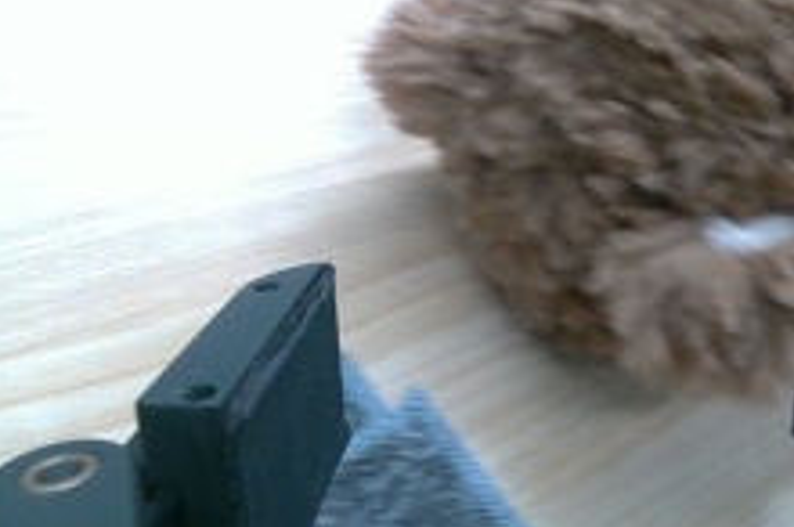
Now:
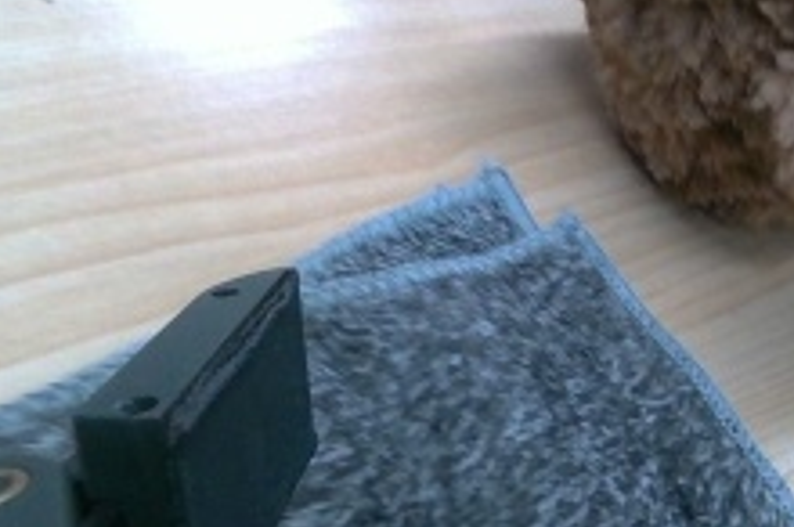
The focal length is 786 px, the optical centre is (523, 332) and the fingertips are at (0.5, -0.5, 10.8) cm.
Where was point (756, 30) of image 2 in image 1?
[591, 203]
